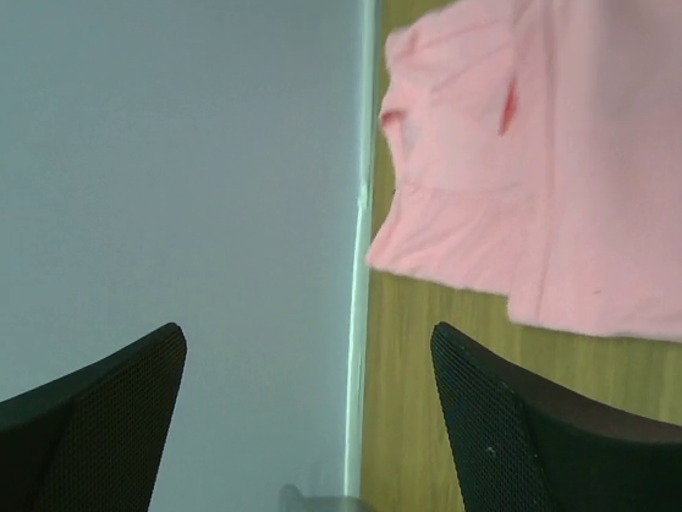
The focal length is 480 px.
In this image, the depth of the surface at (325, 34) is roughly 22.0 in.
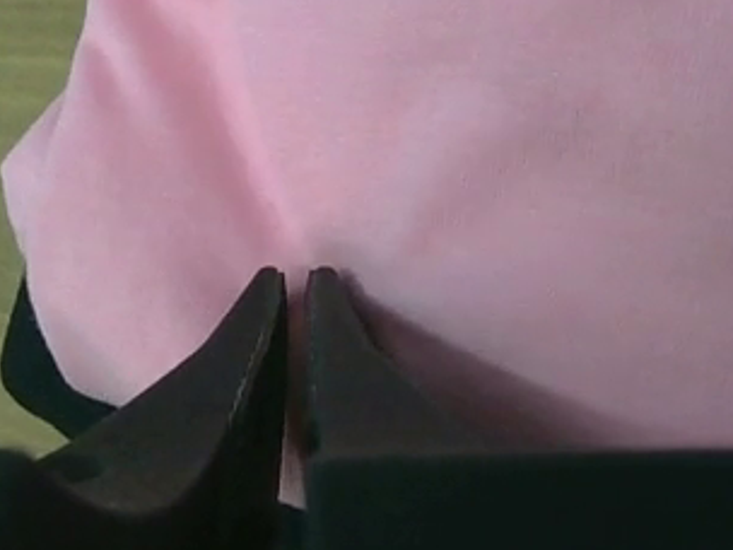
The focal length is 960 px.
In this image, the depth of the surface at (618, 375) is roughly 4.9 in.
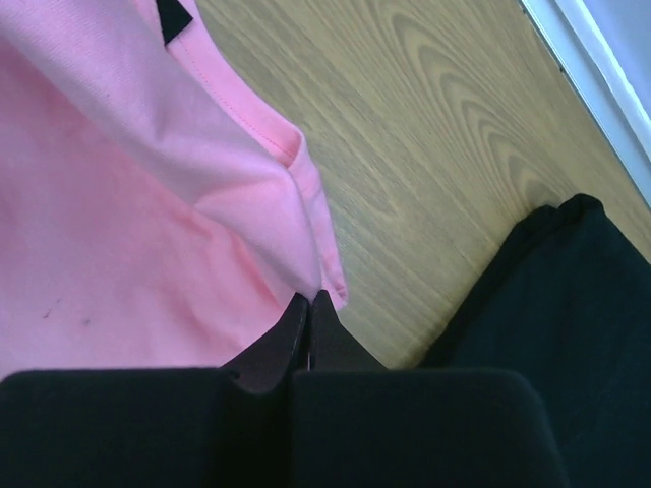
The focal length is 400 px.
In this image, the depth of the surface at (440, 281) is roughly 9.9 in.
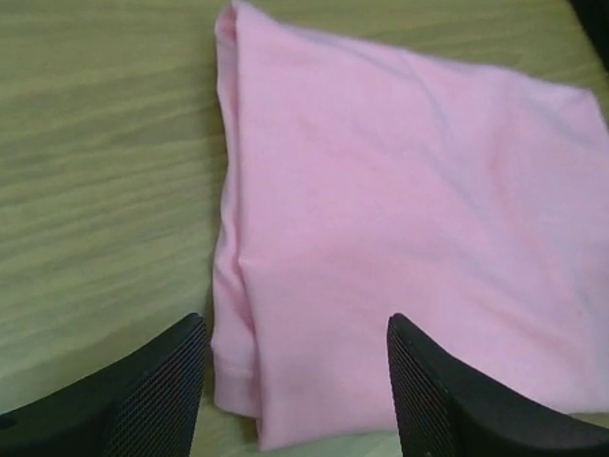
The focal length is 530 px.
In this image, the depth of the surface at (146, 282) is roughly 9.2 in.
